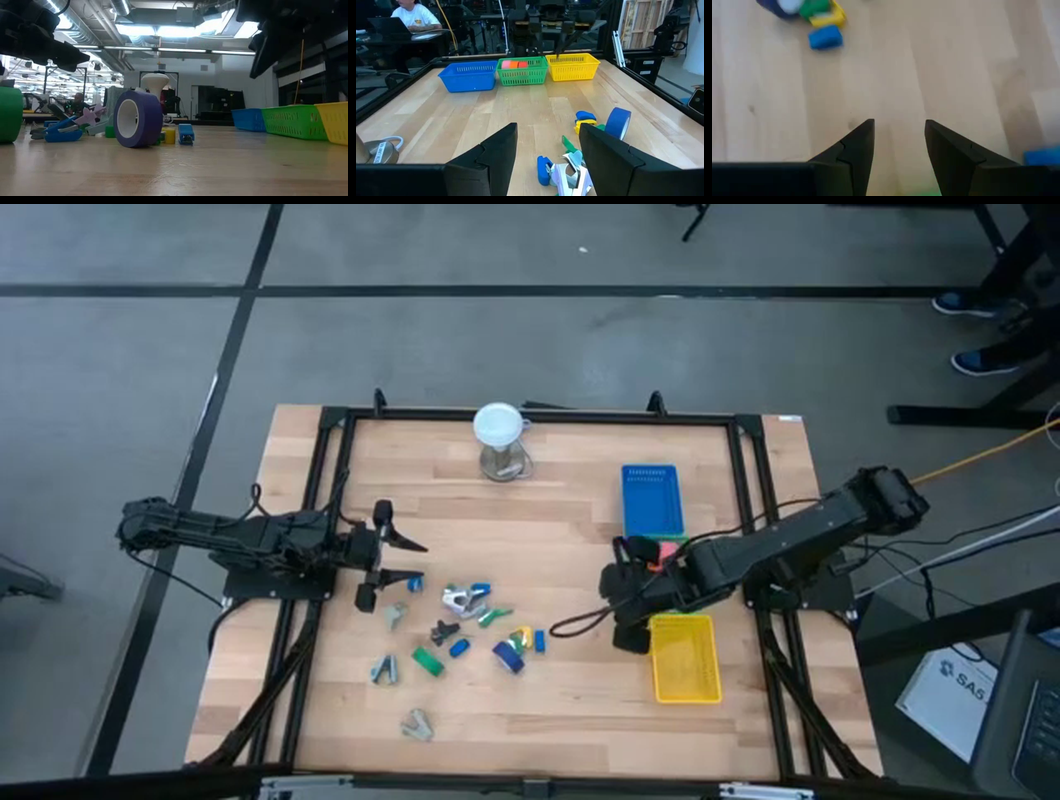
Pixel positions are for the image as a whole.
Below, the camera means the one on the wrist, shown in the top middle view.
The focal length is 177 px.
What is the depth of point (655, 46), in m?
0.746
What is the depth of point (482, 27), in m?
2.838
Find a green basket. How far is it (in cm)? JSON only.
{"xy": [522, 71], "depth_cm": 49.9}
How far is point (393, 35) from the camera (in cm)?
195.4
